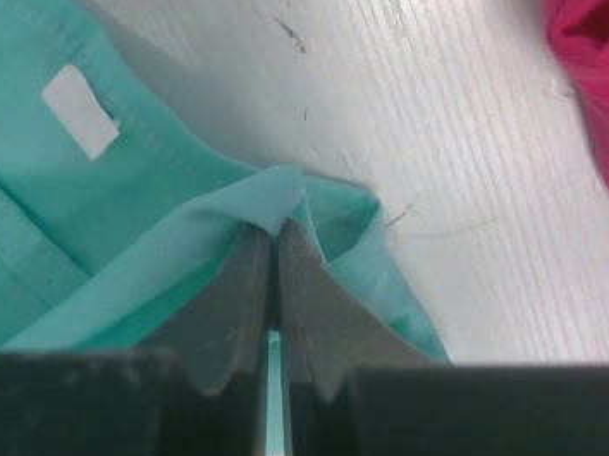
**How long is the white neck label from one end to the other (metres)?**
around 0.026 m

